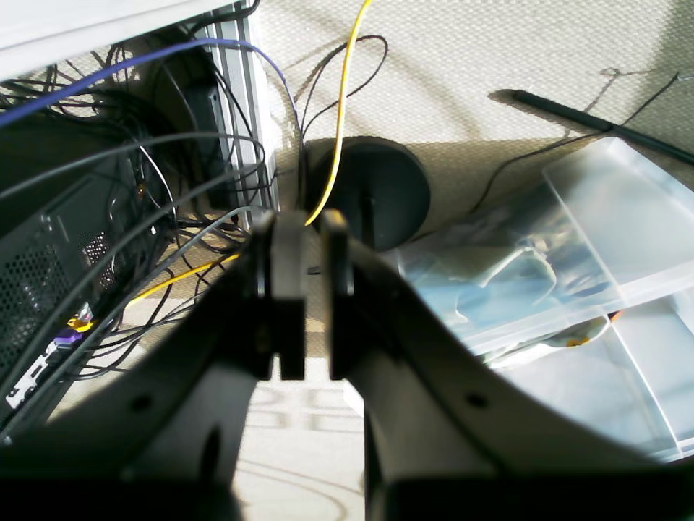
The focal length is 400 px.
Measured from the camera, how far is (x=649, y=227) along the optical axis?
472 mm

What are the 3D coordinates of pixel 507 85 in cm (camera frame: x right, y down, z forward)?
(20.3, -22.4, 52.7)

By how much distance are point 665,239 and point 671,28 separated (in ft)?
0.822

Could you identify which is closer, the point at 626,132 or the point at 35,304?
the point at 35,304

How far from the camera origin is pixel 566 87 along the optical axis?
530mm

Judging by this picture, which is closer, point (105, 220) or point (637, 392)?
point (105, 220)

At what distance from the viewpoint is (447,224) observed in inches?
25.89

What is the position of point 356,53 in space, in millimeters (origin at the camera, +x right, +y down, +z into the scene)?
(11, -260, 500)

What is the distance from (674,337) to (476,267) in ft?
1.129

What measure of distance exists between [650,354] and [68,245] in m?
0.815

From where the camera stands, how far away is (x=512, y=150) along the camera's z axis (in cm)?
58.3

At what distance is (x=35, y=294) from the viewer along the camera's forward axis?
1.194 feet

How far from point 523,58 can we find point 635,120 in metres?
0.182

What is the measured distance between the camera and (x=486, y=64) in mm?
511

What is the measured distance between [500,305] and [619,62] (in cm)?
32.9

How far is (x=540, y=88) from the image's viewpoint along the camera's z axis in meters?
0.531

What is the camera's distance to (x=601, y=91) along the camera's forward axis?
21.00 inches

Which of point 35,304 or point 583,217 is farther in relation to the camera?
point 583,217

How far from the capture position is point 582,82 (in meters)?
0.526

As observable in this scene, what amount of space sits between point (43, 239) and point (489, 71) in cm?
54.7

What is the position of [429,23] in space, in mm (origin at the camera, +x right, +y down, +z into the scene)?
(96, -281, 481)
